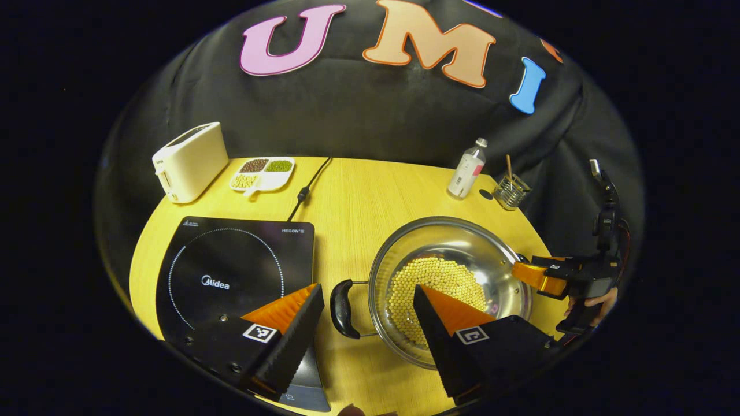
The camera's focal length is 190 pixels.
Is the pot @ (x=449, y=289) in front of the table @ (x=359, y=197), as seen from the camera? Yes.
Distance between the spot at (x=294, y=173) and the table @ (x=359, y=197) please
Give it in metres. 0.184 m.
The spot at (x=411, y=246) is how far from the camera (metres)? 0.263 m.
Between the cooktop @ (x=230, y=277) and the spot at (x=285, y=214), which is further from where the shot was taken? The spot at (x=285, y=214).
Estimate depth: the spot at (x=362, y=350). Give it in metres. 0.177 m.
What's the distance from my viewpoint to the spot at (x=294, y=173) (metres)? 0.428 m.
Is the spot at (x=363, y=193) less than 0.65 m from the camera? Yes.
